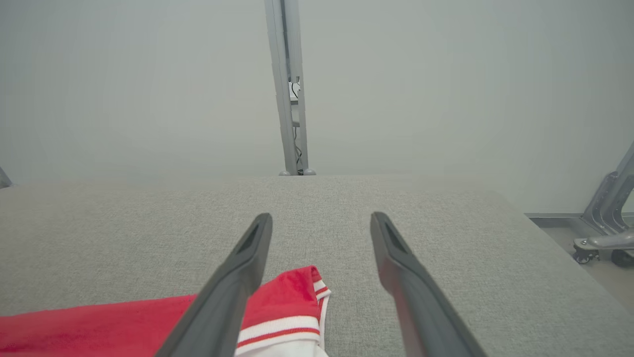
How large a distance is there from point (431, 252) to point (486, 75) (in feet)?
1.873

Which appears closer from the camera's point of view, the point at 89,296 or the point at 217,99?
the point at 89,296

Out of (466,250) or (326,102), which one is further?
(326,102)

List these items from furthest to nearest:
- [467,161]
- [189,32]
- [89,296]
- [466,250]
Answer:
[467,161], [189,32], [466,250], [89,296]

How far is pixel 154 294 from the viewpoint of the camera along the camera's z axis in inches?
8.70

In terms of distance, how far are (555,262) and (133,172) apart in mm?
993

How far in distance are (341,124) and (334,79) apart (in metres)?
0.122

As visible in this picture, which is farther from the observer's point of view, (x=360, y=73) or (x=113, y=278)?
(x=360, y=73)

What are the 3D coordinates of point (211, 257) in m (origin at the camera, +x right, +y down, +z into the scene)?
(-0.111, 0.085, 0.259)

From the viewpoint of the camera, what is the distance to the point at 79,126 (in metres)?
0.699

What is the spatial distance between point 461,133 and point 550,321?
0.587 metres

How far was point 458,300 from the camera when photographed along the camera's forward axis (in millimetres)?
220

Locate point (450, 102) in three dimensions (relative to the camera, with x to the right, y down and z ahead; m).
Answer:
(0.363, -0.201, 0.649)

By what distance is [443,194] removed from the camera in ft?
1.239

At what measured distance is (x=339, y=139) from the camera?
72.0 centimetres

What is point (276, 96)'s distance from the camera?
2.183 ft

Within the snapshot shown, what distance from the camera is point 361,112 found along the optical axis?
0.679 meters

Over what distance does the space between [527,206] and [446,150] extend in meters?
0.369

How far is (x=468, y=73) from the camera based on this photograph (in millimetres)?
609

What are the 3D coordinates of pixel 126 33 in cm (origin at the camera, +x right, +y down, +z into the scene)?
(-47.3, -36.1, 59.0)

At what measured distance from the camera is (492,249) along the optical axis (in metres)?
0.275

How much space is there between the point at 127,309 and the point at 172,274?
0.045 metres

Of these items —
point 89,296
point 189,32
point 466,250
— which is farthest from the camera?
point 189,32
